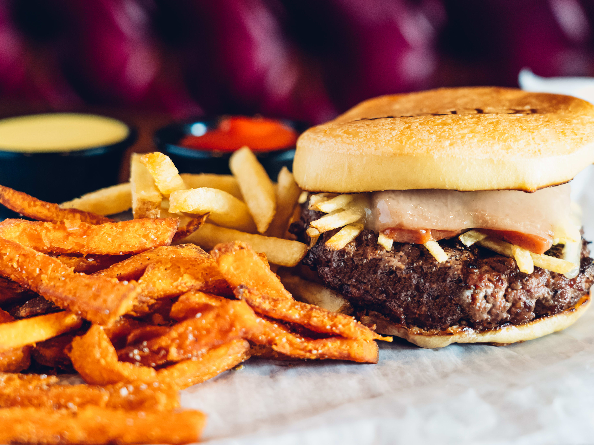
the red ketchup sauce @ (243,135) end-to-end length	6.1 centimeters
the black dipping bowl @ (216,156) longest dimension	6.6 centimeters
